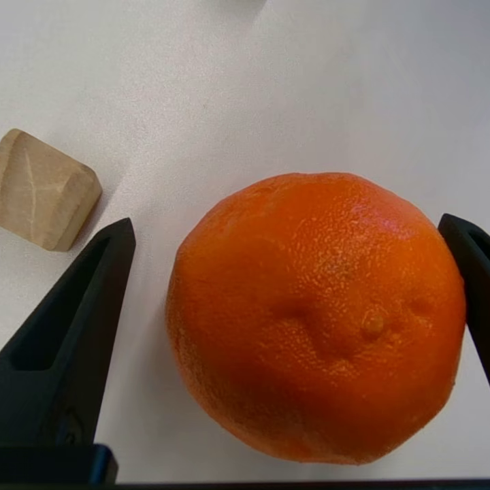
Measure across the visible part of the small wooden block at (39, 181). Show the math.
Actual size ≈ 2.4 cm
Edges: (13, 231), (57, 151)
Size in the image = √((57 - 13)² + (231 - 151)²) = 91 px
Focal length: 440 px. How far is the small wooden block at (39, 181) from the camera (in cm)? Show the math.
Depth = focal length × actual size / size in the image = 440 × 2.4 / 91 = 11.6 cm
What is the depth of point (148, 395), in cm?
14.5
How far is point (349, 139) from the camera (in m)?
0.166
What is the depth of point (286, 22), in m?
0.161
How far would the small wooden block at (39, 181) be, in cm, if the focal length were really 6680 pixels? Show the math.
Depth = focal length × actual size / size in the image = 6680 × 2.4 / 91 = 176.2 cm
